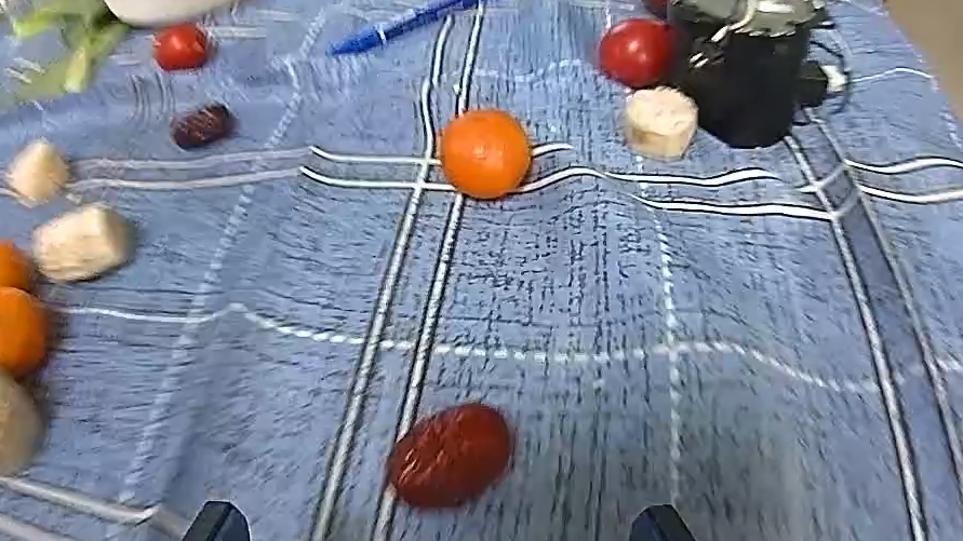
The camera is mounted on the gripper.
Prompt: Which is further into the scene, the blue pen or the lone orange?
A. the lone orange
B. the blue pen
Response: B

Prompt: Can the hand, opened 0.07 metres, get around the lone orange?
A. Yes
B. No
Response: A

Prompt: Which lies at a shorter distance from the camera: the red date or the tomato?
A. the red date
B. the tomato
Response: A

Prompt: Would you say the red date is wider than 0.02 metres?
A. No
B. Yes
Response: B

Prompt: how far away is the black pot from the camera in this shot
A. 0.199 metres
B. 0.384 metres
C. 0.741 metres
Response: A

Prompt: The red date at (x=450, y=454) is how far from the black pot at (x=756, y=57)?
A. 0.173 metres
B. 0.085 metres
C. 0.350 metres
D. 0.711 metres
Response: A

